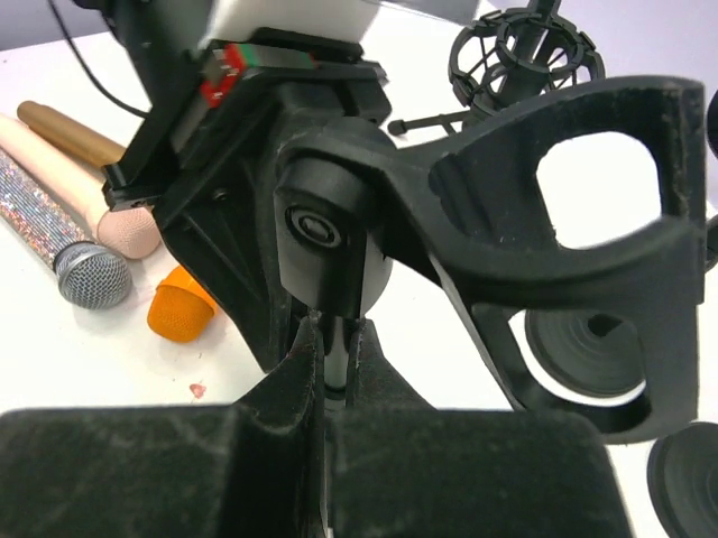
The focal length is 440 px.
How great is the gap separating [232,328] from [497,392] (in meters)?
0.224

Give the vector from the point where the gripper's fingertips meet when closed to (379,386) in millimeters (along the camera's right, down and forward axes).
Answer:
(10, 4, -60)

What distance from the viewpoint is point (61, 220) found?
0.359 m

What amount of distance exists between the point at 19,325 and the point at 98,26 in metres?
0.433

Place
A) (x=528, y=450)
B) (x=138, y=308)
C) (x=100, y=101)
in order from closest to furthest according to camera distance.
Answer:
(x=528, y=450) → (x=138, y=308) → (x=100, y=101)

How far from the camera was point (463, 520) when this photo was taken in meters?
0.029

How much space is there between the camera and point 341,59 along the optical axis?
151 millimetres

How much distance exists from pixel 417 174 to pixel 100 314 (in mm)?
370

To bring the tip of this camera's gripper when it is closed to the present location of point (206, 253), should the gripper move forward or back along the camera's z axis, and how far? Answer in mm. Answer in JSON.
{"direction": "forward", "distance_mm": 41}

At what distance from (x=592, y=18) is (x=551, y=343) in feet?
1.401

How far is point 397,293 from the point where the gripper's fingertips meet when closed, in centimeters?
24.9

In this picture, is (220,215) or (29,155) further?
(29,155)

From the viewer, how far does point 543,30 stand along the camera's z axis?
283 mm

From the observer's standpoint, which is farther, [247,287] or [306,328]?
[247,287]

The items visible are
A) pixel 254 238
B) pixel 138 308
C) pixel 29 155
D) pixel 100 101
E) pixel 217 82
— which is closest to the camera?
pixel 217 82

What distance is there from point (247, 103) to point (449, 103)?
45.1 cm

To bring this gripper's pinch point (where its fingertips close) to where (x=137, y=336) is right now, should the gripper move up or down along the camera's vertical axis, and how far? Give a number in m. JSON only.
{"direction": "down", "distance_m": 0.034}

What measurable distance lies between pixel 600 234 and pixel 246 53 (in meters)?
0.432

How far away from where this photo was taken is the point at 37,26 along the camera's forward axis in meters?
0.550

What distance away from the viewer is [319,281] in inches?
3.76

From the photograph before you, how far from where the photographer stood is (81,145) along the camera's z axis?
1.359ft

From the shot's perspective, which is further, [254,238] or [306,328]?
[254,238]

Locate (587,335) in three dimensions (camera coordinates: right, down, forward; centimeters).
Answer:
(19.1, 5.5, 37.1)

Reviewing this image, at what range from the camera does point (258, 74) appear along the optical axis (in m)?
0.118

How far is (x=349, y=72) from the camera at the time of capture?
14.5 centimetres

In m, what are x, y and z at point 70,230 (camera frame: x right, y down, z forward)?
(-0.237, -0.033, 0.353)

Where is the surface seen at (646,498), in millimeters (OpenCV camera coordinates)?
(214, 170, 327)
